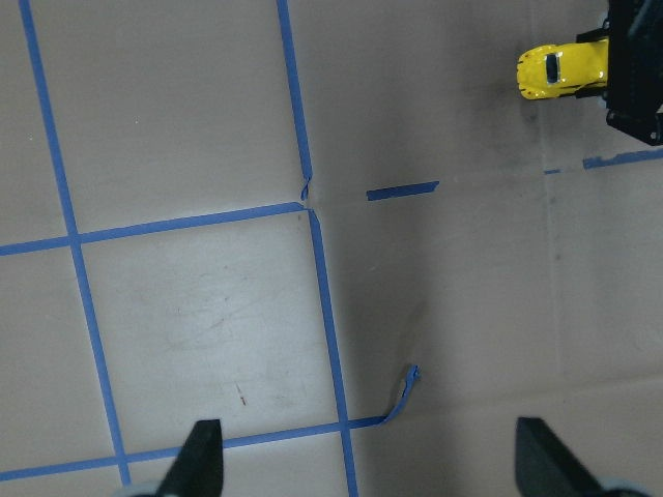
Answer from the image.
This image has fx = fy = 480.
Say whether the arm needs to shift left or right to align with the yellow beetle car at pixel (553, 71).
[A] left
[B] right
[B] right
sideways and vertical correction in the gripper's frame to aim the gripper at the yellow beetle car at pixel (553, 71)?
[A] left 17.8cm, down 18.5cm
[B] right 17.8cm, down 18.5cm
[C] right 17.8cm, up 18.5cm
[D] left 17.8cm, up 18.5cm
[C] right 17.8cm, up 18.5cm
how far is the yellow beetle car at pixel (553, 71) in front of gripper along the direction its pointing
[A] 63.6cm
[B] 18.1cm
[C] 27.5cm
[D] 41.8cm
[C] 27.5cm
